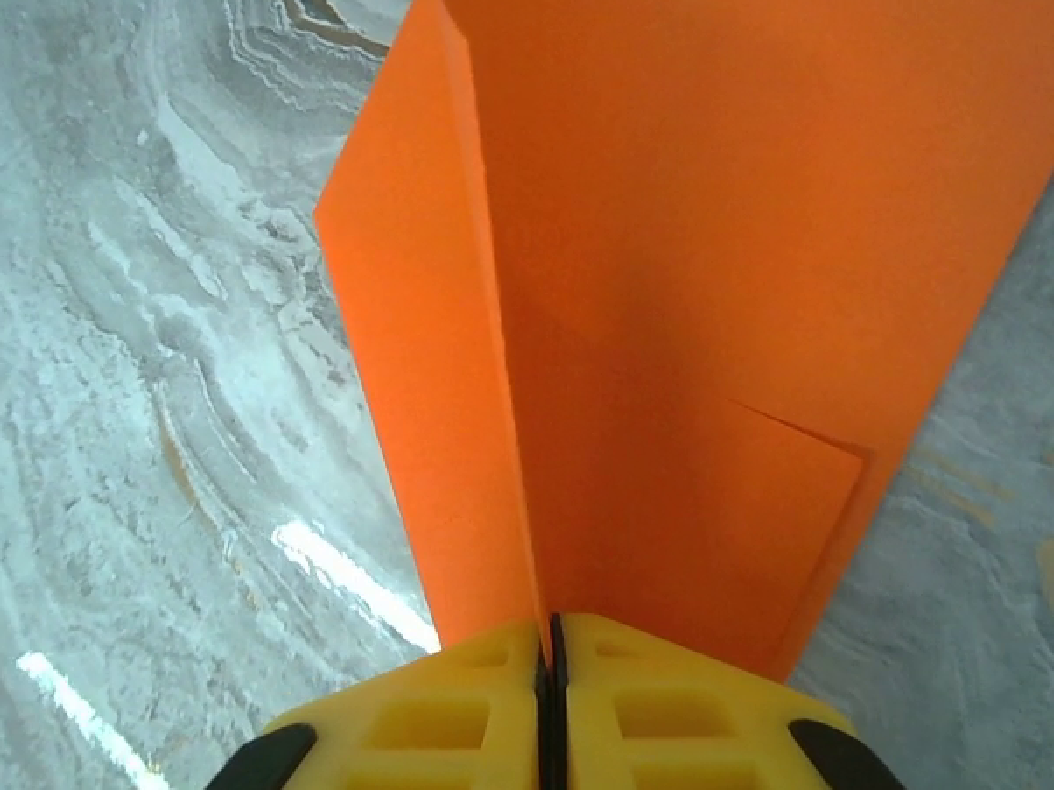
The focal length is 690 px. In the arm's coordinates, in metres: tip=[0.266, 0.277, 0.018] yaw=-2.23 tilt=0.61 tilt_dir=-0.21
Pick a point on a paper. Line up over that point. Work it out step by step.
Paper: at (685, 233)
Where the gripper would land: (559, 644)
Error right in the picture: about 0.019 m
Error up in the picture: about 0.057 m
Picture right, in the arm's axes = (cos(yaw), sin(yaw)) = (cos(-2.23), sin(-2.23)) = (-0.612, -0.790)
Picture up, in the arm's axes = (-sin(yaw), cos(yaw)) = (0.790, -0.612)
Move = error right * picture right + error up * picture up = 0.019 * (-0.612, -0.790) + 0.057 * (0.790, -0.612) = (0.033, -0.050) m
New position = tip + move = (0.266, 0.277) + (0.033, -0.050) = (0.299, 0.227) m
Distance to move = sqrt(0.033^2 + (-0.050)^2) = 0.060 m
Lined up already (within 0.02 m)? 0.060 >= 0.02, so no
